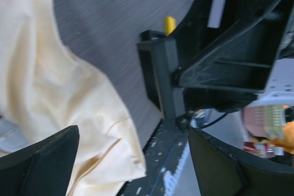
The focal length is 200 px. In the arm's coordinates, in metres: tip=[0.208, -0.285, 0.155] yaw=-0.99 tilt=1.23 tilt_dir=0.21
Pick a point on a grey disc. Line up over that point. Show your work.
Grey disc: at (6, 135)
Where the gripper would land: (54, 134)
Offset right in the picture: about -0.052 m
Offset up in the picture: about -0.003 m
Picture right, in the arm's axes = (cos(yaw), sin(yaw)) = (cos(-0.99), sin(-0.99)) = (0.549, -0.836)
Picture up, in the arm's axes = (-sin(yaw), cos(yaw)) = (0.836, 0.549)
Move = offset right * picture right + offset up * picture up = -0.052 * (0.549, -0.836) + (-0.003) * (0.836, 0.549) = (-0.031, 0.042) m
Target = tip + move = (0.208, -0.285) + (-0.031, 0.042) = (0.177, -0.243) m
Length of the move = sqrt((-0.031)^2 + 0.042^2) = 0.052 m
Lined up before moving (within 0.02 m)? 0.052 >= 0.02, so no
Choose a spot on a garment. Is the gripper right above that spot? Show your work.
Garment: at (10, 64)
Where the gripper would land: (54, 134)
Offset right in the picture: about -0.070 m
Offset up in the picture: about 0.051 m
Picture right, in the arm's axes = (cos(yaw), sin(yaw)) = (cos(-0.99), sin(-0.99)) = (0.549, -0.836)
Picture up, in the arm's axes = (-sin(yaw), cos(yaw)) = (0.836, 0.549)
Move = offset right * picture right + offset up * picture up = -0.070 * (0.549, -0.836) + 0.051 * (0.836, 0.549) = (0.004, 0.087) m
Target = tip + move = (0.208, -0.285) + (0.004, 0.087) = (0.212, -0.198) m
Length of the move = sqrt(0.004^2 + 0.087^2) = 0.087 m
Lined up (within 0.02 m)? 0.087 >= 0.02, so no
